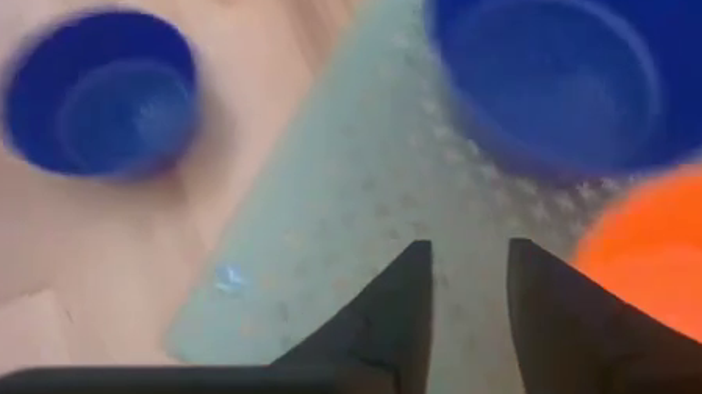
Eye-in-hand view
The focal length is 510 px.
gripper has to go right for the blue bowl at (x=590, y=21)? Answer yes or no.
Yes

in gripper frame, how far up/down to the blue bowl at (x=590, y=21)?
3.9 centimetres up

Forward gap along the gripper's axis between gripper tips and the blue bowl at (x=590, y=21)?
About 14.3 centimetres

